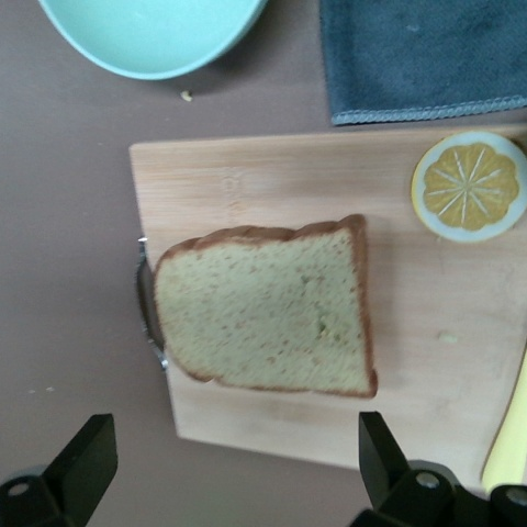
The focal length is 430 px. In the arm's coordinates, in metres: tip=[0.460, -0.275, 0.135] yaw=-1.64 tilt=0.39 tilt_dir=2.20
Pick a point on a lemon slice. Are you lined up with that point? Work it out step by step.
Lemon slice: at (472, 180)
Where the gripper would land: (298, 302)
Offset right in the picture ≈ 0.089 m
Offset up in the picture ≈ 0.075 m
Picture right, in the arm's axes = (cos(yaw), sin(yaw)) = (cos(-1.64), sin(-1.64)) = (-0.069, -0.998)
Picture up, in the arm's axes = (-sin(yaw), cos(yaw)) = (0.998, -0.069)
Move = offset right × picture right + offset up × picture up = 0.089 × (-0.069, -0.998) + 0.075 × (0.998, -0.069) = (0.069, -0.094) m
Goal = tip + move = (0.460, -0.275) + (0.069, -0.094) = (0.529, -0.369) m
Distance to move = √(0.069² + (-0.094)²) = 0.117 m
Lined up (within 0.02 m)? 0.117 ≥ 0.02, so no
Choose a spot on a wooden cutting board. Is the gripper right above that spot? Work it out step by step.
Wooden cutting board: at (452, 304)
Where the gripper would land: (298, 302)
Offset right in the picture ≈ 0.089 m
Offset up in the picture ≈ 0.002 m
Picture right, in the arm's axes = (cos(yaw), sin(yaw)) = (cos(-1.64), sin(-1.64)) = (-0.069, -0.998)
Picture up, in the arm's axes = (-sin(yaw), cos(yaw)) = (0.998, -0.069)
Move = offset right × picture right + offset up × picture up = 0.089 × (-0.069, -0.998) + 0.002 × (0.998, -0.069) = (-0.004, -0.089) m
Goal = tip + move = (0.460, -0.275) + (-0.004, -0.089) = (0.456, -0.364) m
Distance to move = √((-0.004)² + (-0.089)²) = 0.089 m
Lined up (within 0.02 m)? 0.089 ≥ 0.02, so no
